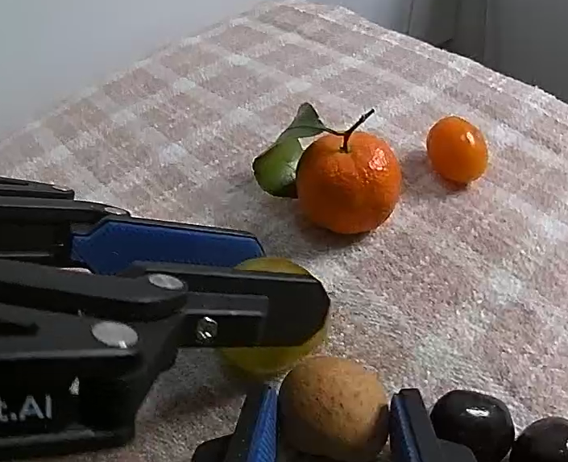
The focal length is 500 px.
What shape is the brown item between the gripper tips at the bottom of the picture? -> Round, like a ball
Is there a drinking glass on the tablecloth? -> No, there is no drinking glass in view.
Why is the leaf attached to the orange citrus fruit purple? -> The leaf attached to that fruit is actually green, not purple.
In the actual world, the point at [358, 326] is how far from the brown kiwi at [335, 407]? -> approx 43 mm
